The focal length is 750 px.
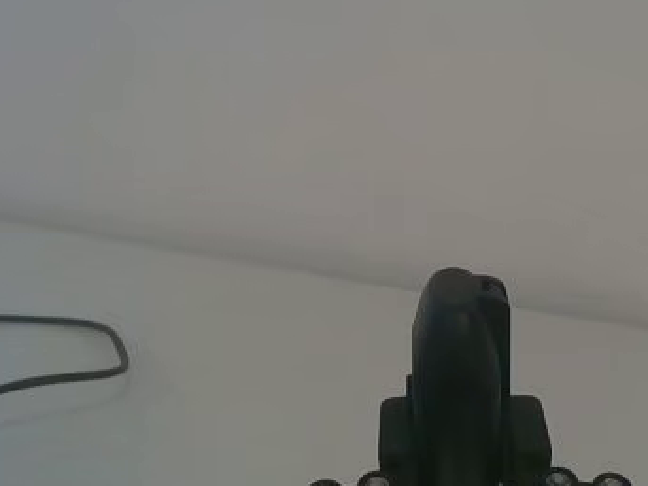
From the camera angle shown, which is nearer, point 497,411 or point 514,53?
point 497,411

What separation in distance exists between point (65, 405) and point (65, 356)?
2.40 inches

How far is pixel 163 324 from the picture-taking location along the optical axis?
0.546 meters

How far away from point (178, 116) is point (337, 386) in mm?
303

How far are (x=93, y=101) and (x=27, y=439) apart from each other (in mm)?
348

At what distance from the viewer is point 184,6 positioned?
0.606 metres

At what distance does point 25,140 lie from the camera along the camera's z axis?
743 millimetres

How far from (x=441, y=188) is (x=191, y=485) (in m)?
0.293

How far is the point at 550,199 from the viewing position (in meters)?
0.531

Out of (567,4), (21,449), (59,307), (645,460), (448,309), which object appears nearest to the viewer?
(448,309)

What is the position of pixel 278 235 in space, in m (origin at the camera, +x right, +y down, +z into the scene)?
(-0.037, -0.006, 0.653)

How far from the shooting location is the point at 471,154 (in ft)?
1.790

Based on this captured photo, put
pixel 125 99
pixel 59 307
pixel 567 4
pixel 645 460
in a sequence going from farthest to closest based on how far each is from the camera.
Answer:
pixel 125 99
pixel 59 307
pixel 567 4
pixel 645 460

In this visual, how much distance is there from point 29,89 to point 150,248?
0.183 metres

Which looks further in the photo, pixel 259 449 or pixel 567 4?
pixel 567 4

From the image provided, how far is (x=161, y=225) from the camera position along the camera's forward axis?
0.707m

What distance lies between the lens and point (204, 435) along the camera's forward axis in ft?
1.380

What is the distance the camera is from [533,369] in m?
0.461

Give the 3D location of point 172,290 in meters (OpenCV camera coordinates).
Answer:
(-0.116, 0.037, 0.601)

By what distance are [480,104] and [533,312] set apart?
0.518 ft

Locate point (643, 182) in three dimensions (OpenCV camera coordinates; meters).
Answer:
(0.223, -0.043, 0.495)

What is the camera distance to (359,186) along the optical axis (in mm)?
600

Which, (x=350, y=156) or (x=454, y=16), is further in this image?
(x=350, y=156)
